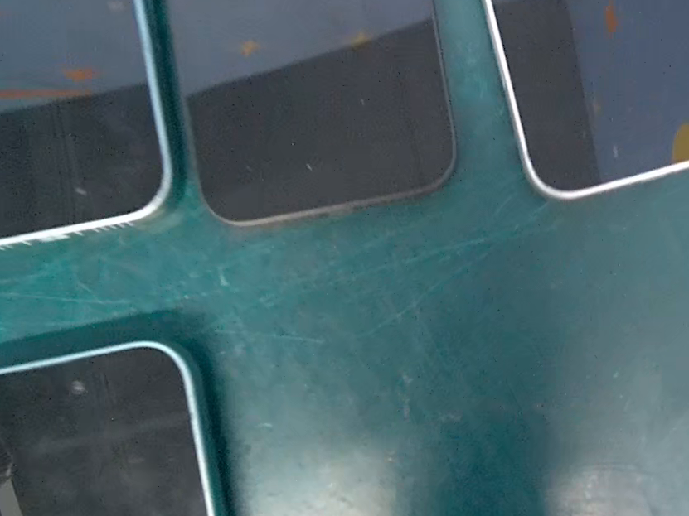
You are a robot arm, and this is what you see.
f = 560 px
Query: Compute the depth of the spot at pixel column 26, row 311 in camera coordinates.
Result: ~179 millimeters
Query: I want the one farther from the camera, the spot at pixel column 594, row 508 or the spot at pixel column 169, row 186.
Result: the spot at pixel column 169, row 186
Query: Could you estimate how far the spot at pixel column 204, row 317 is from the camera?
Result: ~169 millimeters
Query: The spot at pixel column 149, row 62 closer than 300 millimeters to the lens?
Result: yes
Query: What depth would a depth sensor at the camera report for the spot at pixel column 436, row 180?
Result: ~155 millimeters
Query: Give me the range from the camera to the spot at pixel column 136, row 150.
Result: ~169 millimeters
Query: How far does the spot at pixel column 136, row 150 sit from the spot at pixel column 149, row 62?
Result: ~22 millimeters
